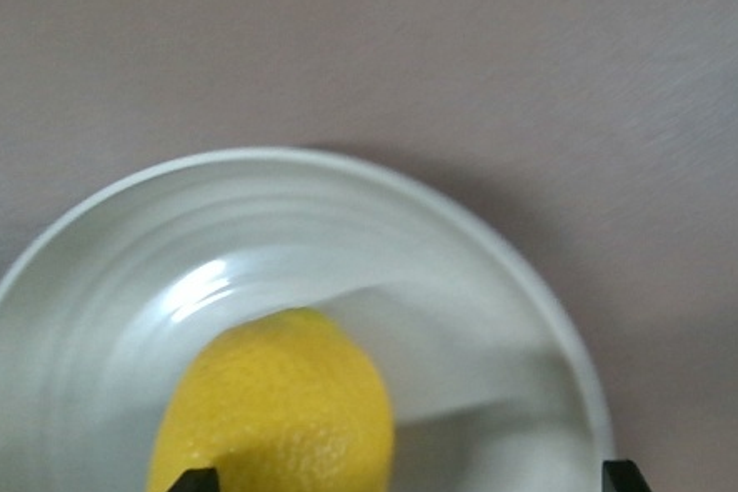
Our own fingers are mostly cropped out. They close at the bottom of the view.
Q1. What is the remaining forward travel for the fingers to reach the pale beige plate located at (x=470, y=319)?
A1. 3.4 cm

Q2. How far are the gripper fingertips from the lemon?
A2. 3.4 cm

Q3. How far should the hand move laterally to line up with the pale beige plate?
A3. 1.5 cm right

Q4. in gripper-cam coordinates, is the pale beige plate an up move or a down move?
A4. Up

